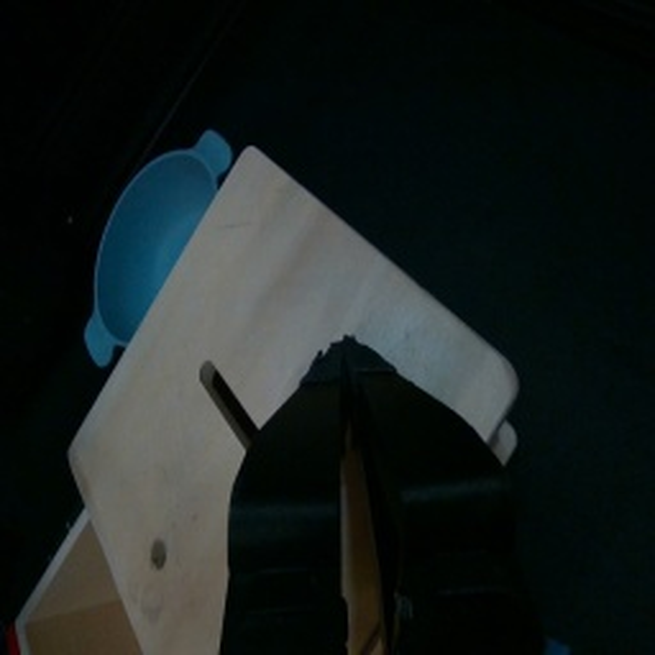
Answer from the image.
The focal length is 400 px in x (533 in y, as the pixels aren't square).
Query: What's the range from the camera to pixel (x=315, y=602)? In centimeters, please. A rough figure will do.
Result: About 7 centimeters.
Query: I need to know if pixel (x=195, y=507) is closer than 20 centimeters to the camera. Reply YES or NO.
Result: YES.
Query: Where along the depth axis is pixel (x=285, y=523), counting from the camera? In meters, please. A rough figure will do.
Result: About 0.07 meters.
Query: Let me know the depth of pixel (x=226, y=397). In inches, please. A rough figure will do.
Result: About 6 inches.
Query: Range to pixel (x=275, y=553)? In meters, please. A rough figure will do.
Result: About 0.07 meters.
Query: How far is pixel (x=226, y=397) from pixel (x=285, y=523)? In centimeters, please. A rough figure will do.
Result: About 9 centimeters.
